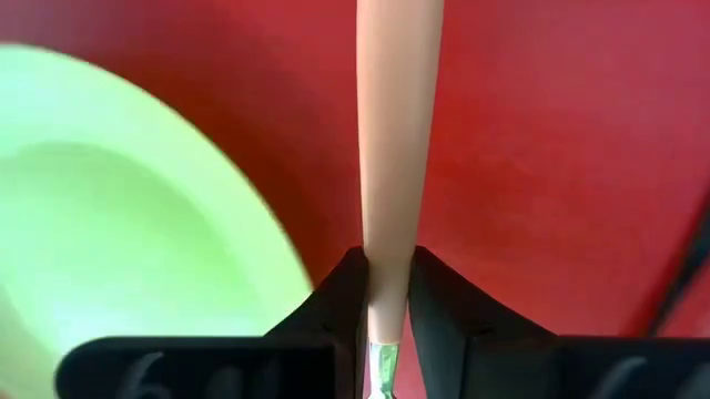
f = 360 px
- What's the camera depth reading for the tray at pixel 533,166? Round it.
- Approximately 14 centimetres
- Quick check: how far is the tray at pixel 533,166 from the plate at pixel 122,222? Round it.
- Approximately 19 centimetres
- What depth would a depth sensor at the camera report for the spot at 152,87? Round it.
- Approximately 16 centimetres
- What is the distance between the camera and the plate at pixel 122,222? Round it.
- Approximately 18 centimetres
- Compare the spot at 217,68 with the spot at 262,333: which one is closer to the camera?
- The spot at 217,68
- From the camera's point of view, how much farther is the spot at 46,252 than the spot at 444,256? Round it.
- Approximately 4 centimetres
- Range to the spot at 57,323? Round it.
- Approximately 22 centimetres
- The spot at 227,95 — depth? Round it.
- Approximately 15 centimetres
